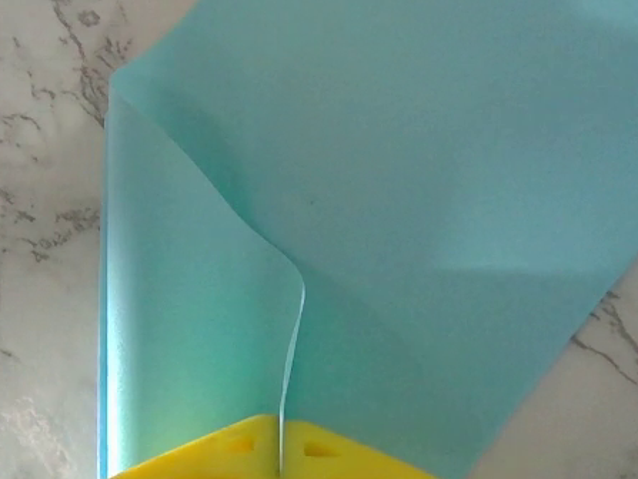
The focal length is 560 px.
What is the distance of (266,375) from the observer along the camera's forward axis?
99 millimetres

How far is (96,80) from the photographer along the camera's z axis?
11.9 centimetres

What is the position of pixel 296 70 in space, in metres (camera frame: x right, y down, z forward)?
(-0.005, -0.034, 0.113)

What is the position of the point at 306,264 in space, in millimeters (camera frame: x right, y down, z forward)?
(-3, 5, 103)

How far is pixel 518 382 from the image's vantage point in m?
0.094

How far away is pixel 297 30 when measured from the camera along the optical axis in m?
0.115

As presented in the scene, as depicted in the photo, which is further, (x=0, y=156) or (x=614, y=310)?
(x=0, y=156)

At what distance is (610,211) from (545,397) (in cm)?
3.3

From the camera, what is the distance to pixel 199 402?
0.328ft

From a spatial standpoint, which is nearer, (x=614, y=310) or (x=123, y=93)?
(x=614, y=310)

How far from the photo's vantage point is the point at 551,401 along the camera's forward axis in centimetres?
9.3

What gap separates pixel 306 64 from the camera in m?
0.113

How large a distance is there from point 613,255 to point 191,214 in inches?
2.96

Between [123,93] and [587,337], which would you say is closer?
[587,337]

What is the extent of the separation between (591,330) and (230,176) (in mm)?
69

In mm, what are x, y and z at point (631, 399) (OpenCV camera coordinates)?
(49, 25, 92)

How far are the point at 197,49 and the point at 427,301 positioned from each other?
0.230 feet

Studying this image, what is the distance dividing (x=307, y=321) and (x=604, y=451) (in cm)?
5.1

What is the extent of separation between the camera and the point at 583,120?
0.337ft

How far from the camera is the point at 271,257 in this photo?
104 mm
